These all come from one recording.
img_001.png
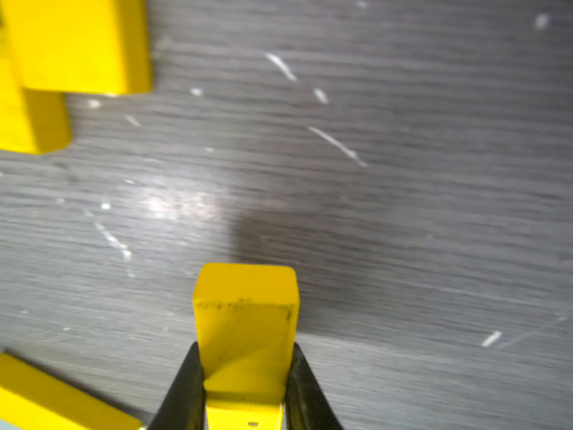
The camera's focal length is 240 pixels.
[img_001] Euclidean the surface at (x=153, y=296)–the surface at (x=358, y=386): 101 mm
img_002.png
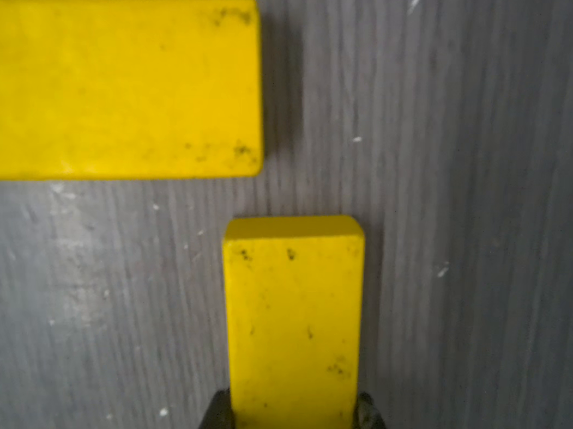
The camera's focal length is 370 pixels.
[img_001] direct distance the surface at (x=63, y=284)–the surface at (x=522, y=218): 175 mm
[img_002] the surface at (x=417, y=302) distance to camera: 95 mm
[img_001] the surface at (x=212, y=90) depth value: 67 mm
